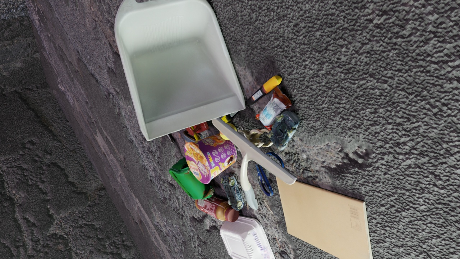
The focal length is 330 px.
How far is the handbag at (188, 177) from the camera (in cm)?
98.1
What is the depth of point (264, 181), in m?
0.733
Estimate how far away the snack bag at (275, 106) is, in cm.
62.7
